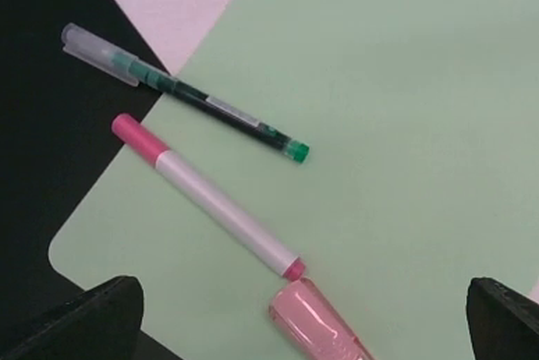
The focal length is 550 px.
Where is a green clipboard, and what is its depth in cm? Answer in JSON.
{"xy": [433, 138], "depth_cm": 29.0}
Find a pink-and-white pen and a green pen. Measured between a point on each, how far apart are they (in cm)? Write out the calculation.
Pink-and-white pen: at (206, 194), depth ≈ 27.5 cm
Green pen: at (188, 94), depth ≈ 28.0 cm
Difference in the image plane ≈ 5.3 cm
Depth difference = 28.0 - 27.5 = 0.5 cm
Straight-line distance = √(difference in the image plane² + depth difference²) = √(5.3² + 0.5²) = 5.3 cm
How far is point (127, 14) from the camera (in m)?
0.294
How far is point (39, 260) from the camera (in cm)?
27.5
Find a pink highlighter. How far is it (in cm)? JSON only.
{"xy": [337, 355], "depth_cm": 26.0}
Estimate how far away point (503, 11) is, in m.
0.301
